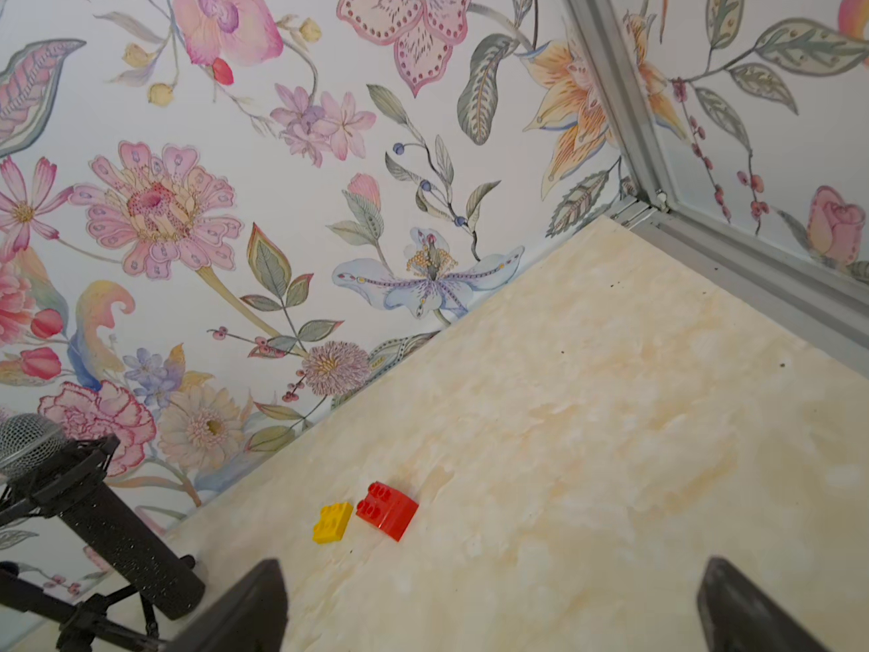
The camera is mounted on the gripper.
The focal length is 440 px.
Find: distance between gripper tips and the yellow brick. [m] Answer: 0.379
